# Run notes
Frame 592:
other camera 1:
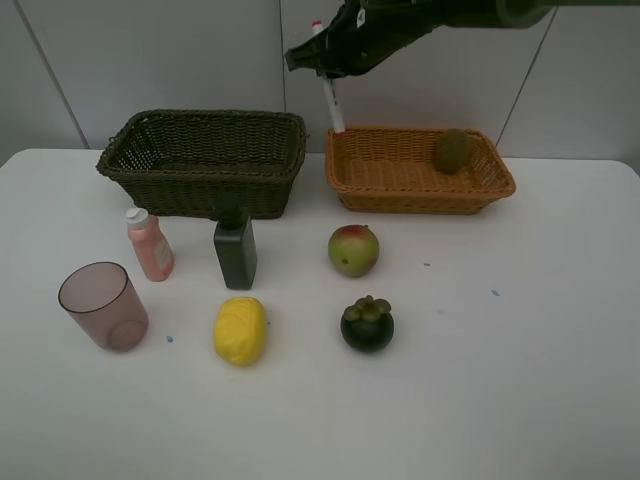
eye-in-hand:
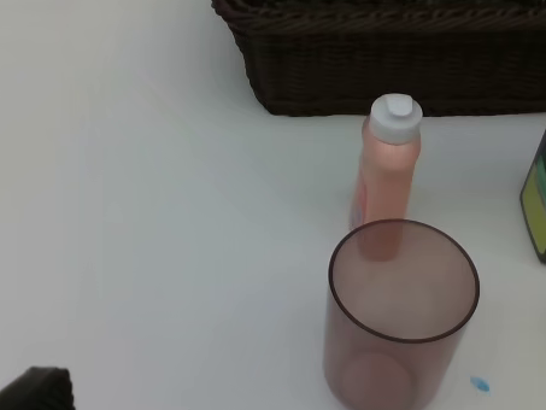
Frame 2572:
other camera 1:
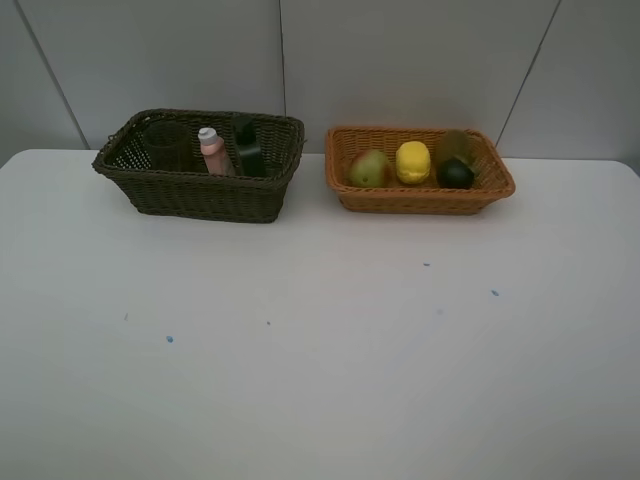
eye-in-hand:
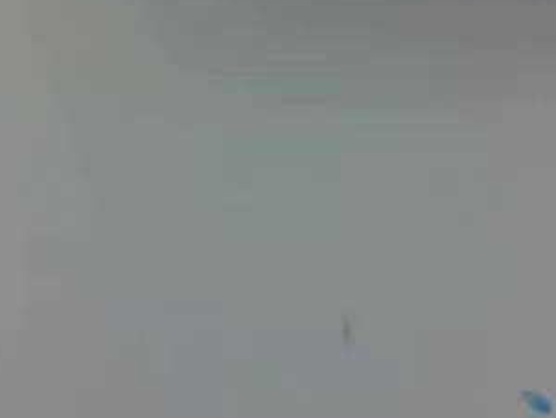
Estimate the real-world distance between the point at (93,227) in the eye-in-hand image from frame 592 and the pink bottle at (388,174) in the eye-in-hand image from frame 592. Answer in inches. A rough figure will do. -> The distance is about 8 inches.
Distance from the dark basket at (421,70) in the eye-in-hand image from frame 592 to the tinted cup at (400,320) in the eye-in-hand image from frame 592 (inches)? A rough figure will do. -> About 9 inches apart.
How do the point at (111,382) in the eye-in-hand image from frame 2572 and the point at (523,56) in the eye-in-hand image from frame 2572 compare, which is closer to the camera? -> The point at (111,382) in the eye-in-hand image from frame 2572 is in front.
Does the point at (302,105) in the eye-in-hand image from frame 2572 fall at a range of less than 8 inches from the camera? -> no
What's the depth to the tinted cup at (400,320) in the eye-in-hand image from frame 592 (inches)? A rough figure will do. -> Looks like 15 inches.
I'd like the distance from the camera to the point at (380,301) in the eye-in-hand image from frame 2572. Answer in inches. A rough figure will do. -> Roughly 17 inches from the viewpoint.
